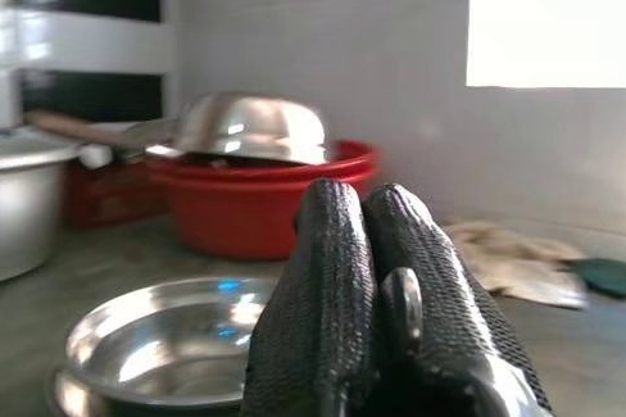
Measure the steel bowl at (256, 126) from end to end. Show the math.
Physical size ≈ 17.7 cm
Edge pixels: (179, 119), (325, 133)
Size in pixels = √((325 − 179)² + (133 − 119)²) = 147 px
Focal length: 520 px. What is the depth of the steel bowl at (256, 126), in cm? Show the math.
Depth = focal length × physical size ÷ size in pixels = 520 × 17.7 ÷ 147 = 62.6 cm
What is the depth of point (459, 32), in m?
0.689
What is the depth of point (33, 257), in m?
0.510
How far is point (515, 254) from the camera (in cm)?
57.6
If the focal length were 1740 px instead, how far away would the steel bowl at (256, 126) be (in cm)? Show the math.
Depth = focal length × physical size ÷ size in pixels = 1740 × 17.7 ÷ 147 = 209.5 cm
